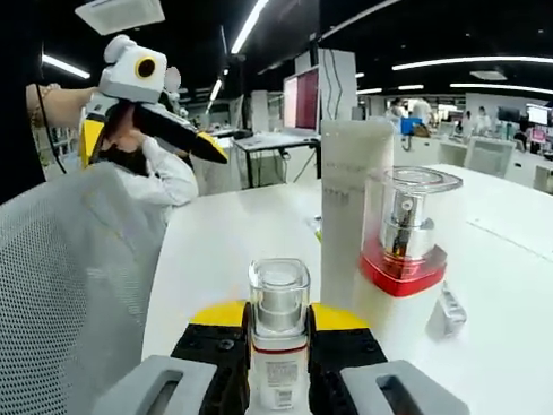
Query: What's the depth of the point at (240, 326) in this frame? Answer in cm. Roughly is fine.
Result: 8 cm, roughly.
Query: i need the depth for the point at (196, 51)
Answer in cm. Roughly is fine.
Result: It's about 381 cm away.
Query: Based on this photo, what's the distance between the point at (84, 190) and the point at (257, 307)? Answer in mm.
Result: Roughly 319 mm.
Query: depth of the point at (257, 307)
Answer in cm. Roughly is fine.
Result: The camera is 10 cm from the point at (257, 307).
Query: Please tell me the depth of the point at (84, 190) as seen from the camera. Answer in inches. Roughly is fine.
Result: 10 in.
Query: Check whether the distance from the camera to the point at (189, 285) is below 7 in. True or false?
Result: False.
